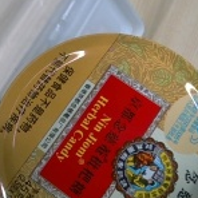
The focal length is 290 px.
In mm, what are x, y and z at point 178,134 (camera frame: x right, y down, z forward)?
(21, 10, 79)

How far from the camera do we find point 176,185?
77 millimetres

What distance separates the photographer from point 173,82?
0.082 m

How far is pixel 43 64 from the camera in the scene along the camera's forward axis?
8.1cm

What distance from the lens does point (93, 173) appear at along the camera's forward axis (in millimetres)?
76

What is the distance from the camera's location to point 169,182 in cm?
7.7

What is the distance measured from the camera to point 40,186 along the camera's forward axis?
74 millimetres

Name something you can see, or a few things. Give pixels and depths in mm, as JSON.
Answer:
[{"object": "tin", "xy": [111, 150], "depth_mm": 77}]

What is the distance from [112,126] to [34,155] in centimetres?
2.2

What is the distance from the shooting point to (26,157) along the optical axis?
0.076 m

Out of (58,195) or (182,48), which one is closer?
(58,195)

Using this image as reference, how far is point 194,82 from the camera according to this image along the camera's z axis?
83 mm

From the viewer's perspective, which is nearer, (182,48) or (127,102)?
(127,102)

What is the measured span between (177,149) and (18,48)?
0.199 m

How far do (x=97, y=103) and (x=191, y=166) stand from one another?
30mm

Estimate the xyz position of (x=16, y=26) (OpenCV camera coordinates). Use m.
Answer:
(-0.073, -0.065, 0.254)

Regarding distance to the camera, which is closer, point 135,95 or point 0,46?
point 135,95
